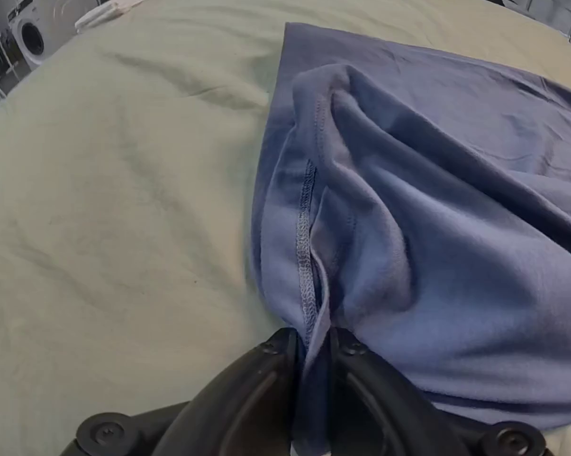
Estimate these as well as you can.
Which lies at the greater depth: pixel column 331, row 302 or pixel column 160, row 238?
pixel column 160, row 238
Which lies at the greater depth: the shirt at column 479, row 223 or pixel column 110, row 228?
pixel column 110, row 228
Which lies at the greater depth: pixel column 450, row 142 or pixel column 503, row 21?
pixel column 503, row 21
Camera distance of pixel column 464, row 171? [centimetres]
12.5 cm
